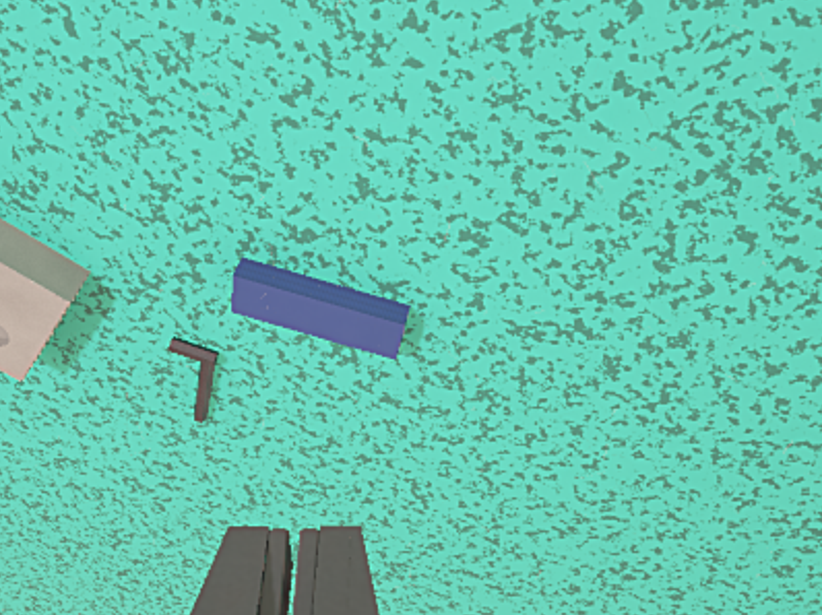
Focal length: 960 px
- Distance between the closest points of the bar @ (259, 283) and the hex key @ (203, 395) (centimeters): 4.0
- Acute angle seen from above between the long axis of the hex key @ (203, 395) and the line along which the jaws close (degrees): 76
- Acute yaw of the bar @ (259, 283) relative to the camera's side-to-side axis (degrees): 10
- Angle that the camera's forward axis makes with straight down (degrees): 48
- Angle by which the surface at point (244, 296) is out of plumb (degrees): 90
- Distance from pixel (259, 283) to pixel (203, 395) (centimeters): 9.1
